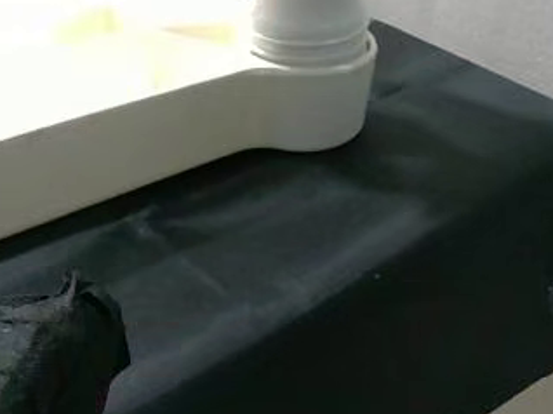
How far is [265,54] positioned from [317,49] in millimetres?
21

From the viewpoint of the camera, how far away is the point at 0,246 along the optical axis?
23.5 cm

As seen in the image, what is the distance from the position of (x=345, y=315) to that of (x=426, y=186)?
0.074 meters

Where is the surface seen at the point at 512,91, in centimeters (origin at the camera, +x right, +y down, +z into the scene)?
(11.2, -5.5, 33.3)

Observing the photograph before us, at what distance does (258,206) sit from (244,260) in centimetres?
3.0

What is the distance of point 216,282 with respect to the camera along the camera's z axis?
0.740ft

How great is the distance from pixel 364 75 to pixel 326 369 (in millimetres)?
125

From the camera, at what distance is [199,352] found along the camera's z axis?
0.201 metres

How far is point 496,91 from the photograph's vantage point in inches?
13.09

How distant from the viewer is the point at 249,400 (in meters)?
0.207

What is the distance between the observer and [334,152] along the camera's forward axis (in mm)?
291

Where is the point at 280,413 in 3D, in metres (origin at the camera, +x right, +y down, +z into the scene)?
(0.001, 0.064, 0.216)

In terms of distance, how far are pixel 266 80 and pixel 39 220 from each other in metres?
0.100

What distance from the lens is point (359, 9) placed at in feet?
0.925

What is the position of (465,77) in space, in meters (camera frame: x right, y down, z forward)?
(0.091, -0.063, 0.342)

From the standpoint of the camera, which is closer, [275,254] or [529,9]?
[275,254]

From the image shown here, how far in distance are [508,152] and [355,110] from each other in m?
0.067

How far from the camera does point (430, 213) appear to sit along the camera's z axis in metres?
0.262

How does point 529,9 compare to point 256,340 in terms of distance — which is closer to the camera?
point 256,340

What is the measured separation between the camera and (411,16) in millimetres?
422
